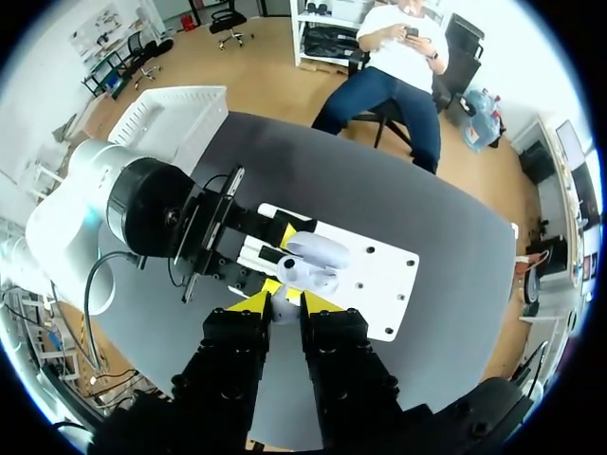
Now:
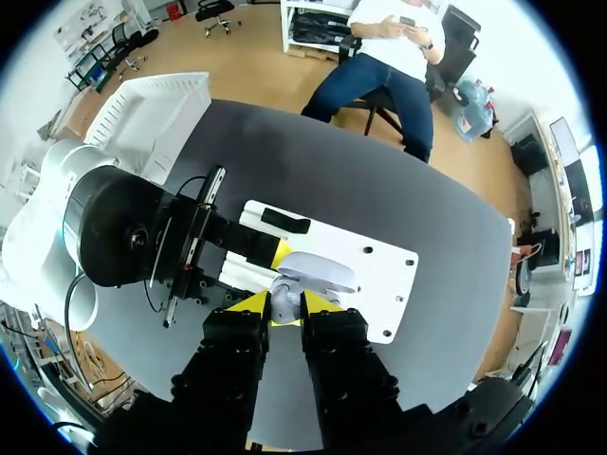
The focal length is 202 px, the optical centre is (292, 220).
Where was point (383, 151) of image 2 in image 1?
[389, 160]
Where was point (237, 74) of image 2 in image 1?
[251, 87]
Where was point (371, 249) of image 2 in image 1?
[373, 249]
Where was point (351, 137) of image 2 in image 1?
[359, 148]
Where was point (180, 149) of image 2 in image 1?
[200, 156]
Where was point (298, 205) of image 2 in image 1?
[306, 207]
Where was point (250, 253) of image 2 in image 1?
[264, 235]
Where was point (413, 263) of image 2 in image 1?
[414, 263]
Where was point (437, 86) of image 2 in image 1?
[444, 97]
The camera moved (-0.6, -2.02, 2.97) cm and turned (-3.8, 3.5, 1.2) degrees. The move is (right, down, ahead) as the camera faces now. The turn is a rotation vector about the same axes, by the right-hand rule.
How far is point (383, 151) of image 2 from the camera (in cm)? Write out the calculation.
In image 1: (389, 160)
Lens distortion: too large to triangulate
Depth ≈ 33.4 cm
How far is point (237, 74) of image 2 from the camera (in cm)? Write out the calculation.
In image 1: (251, 87)
Lens distortion: too large to triangulate
Depth ≈ 133.0 cm
